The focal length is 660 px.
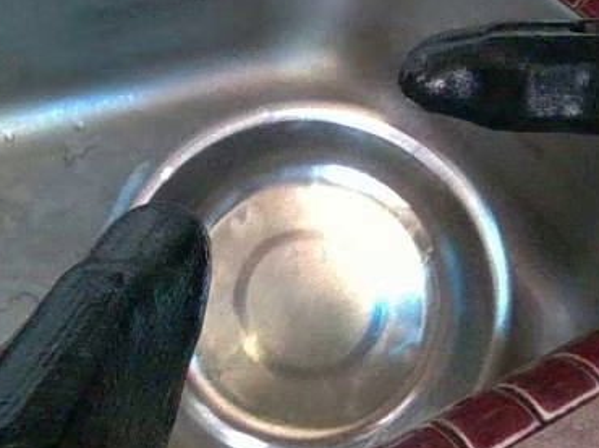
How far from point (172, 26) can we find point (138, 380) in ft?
1.152

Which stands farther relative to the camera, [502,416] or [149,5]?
[149,5]

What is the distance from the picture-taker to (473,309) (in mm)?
344

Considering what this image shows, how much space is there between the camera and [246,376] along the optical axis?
33.5cm

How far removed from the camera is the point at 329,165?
16.22 inches

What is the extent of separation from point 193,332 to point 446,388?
0.835 ft

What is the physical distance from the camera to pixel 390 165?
41.0 cm

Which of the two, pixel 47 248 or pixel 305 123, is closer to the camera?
pixel 47 248

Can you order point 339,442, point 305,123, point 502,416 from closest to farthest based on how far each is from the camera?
point 502,416
point 339,442
point 305,123

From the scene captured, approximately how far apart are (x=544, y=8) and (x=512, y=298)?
14.9cm

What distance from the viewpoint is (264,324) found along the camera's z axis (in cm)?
34.8

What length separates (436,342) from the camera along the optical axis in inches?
13.38

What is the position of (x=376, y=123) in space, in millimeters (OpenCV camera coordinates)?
(51, -66, 424)

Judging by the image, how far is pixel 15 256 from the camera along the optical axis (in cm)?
35.7

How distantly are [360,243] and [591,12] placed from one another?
173mm

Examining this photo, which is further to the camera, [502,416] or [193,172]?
[193,172]

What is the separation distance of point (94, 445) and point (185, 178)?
0.337 meters

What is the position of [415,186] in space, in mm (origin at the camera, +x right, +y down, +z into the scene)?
(71, -23, 397)

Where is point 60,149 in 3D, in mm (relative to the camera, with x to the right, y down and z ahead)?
(-138, -44, 396)

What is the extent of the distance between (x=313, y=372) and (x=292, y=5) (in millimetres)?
228

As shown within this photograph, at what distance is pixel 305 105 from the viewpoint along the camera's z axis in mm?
437

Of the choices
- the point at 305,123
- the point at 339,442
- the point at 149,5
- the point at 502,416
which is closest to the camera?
the point at 502,416

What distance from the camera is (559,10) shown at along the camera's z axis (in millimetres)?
294
